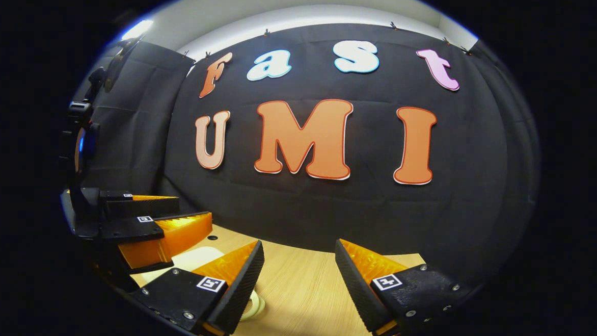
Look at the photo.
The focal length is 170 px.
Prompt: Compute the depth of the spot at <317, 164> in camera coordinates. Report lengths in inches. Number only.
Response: 21.6

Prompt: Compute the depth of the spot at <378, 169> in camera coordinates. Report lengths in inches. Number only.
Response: 19.3

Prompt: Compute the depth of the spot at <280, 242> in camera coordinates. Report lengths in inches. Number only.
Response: 25.8

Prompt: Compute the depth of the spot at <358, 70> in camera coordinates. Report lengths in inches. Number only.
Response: 19.2

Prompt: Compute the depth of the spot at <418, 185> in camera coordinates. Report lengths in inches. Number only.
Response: 17.7

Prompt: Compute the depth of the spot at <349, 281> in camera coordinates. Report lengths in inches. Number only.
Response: 3.3

